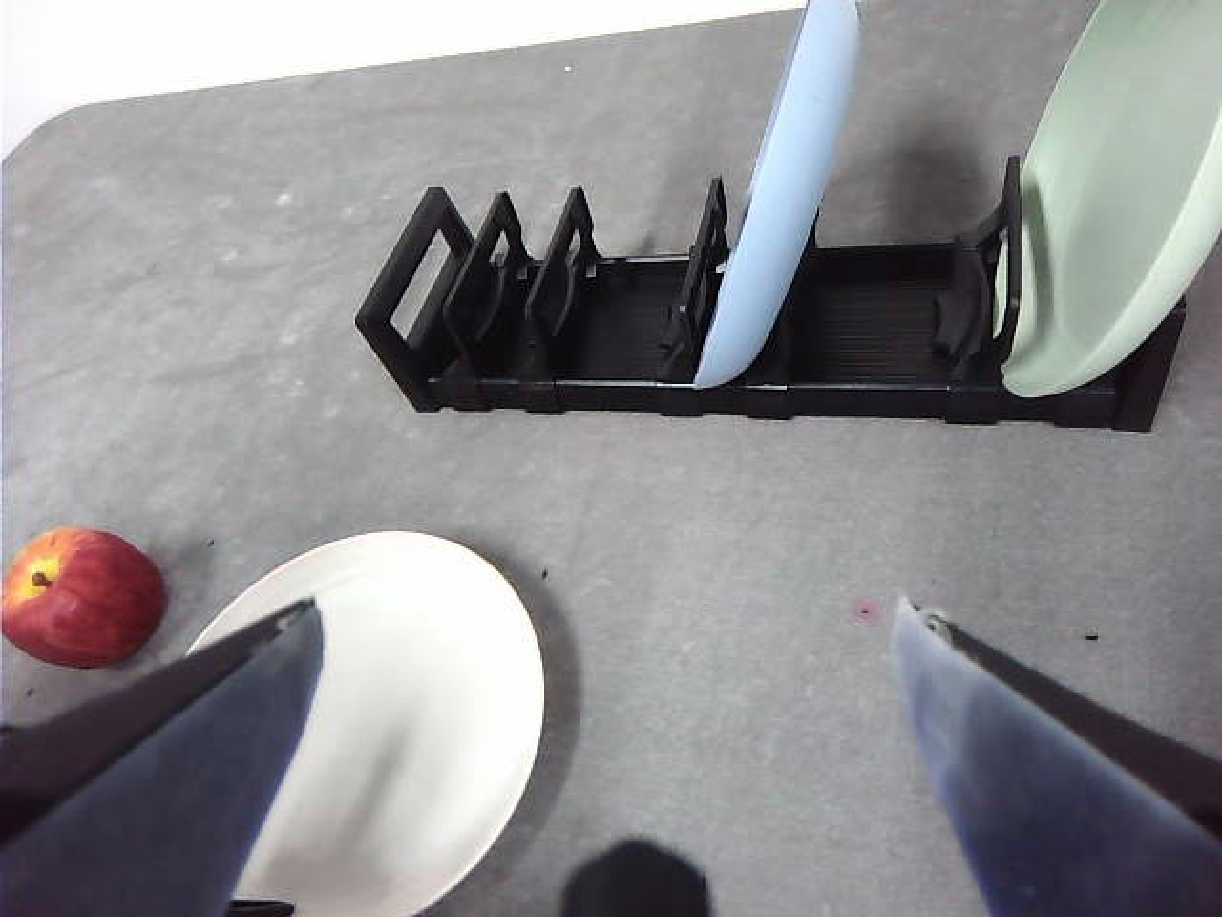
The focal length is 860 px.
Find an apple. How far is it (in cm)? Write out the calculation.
Pixel: (79, 595)
Edges: (62, 666), (106, 532)
Size in the image = √((106 - 62)² + (666 - 532)²) = 141 px
Real size ≈ 7.0 cm
Distance = focal length × real size / size in the image = 860 × 7.0 / 141 = 42.7 cm
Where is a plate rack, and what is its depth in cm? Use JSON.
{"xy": [631, 346], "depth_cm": 50.8}
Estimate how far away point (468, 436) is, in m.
0.509
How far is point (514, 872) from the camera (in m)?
0.358
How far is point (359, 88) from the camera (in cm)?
80.0
